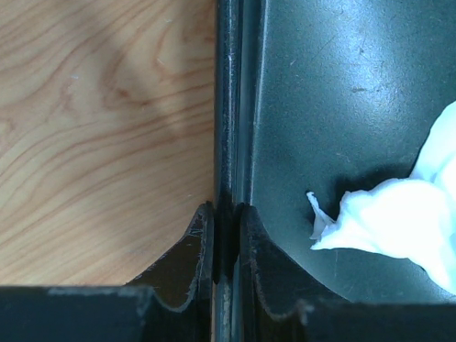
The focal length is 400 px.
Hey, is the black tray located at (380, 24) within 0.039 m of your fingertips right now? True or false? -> false
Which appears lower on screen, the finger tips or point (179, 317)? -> point (179, 317)
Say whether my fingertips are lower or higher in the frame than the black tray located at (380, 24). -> lower
